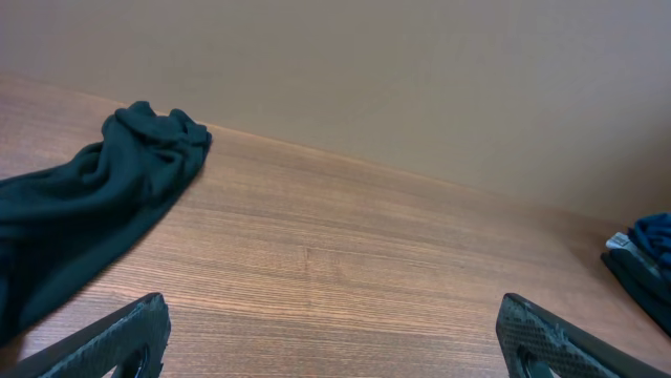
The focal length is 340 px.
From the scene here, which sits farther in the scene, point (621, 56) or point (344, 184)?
point (621, 56)

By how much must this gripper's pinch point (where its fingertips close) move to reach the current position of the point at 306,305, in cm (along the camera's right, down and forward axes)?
(-2.7, 7.5, 22.6)

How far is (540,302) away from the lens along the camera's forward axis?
448 millimetres

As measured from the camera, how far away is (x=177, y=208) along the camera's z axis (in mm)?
377

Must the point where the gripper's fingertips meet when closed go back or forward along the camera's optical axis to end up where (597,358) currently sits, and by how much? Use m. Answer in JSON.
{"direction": "back", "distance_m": 0.034}

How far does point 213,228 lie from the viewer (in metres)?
0.37

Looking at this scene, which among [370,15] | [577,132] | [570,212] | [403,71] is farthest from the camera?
[570,212]

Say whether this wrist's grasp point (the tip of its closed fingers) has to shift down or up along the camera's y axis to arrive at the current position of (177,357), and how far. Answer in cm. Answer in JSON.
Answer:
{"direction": "down", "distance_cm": 8.6}

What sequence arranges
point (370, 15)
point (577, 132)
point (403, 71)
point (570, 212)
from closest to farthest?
point (370, 15), point (403, 71), point (577, 132), point (570, 212)

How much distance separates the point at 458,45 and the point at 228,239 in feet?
1.54

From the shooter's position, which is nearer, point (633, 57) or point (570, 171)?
point (633, 57)

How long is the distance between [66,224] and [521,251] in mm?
596

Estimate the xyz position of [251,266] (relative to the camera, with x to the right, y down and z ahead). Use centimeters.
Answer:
(-8.5, 7.6, 34.0)

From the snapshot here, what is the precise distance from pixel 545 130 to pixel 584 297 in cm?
32.7

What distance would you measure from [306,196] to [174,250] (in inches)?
7.93

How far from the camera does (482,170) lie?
2.312 feet

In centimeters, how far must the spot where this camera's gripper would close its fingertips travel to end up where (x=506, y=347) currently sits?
4.8

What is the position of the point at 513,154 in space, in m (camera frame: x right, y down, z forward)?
(0.361, -0.071, 0.691)

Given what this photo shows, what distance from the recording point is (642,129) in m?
0.69

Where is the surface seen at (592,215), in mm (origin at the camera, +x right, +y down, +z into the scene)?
(621, 63, 815)

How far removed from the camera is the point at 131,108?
1.507ft

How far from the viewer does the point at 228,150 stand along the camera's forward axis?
1.724 feet

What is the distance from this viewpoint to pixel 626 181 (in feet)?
2.50

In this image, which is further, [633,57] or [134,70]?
[633,57]

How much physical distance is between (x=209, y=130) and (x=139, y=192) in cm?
24.5

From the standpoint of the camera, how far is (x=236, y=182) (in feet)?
1.51

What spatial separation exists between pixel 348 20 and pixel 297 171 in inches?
9.58
